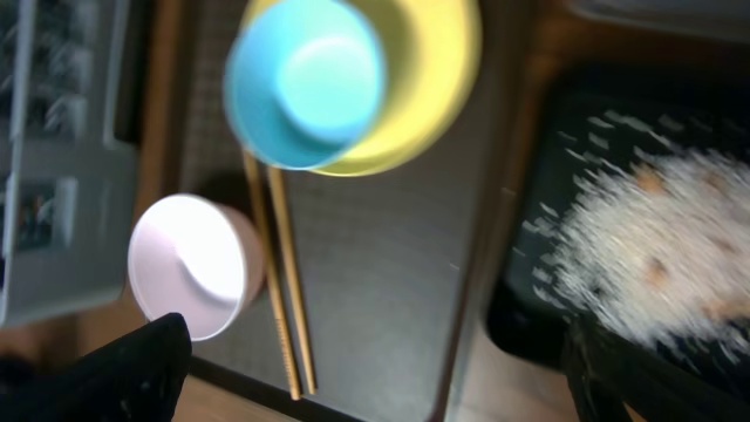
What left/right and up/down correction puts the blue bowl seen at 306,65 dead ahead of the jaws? 5.4 centimeters left and 5.0 centimeters up, then it's aligned.
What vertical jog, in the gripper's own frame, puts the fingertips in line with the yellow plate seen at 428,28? The up/down move of the end effector in its own frame that lines it up with the yellow plate seen at 428,28 is 7.6 centimeters up.
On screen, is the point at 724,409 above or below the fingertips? The point at 724,409 appears below the fingertips in the picture.
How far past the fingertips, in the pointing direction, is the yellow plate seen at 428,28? 23.8 centimeters more.
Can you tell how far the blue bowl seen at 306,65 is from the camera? The camera is 30.8 centimeters from the blue bowl seen at 306,65.
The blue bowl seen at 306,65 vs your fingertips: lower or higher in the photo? The blue bowl seen at 306,65 is higher in the photo.
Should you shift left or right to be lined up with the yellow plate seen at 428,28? Right, that's it.
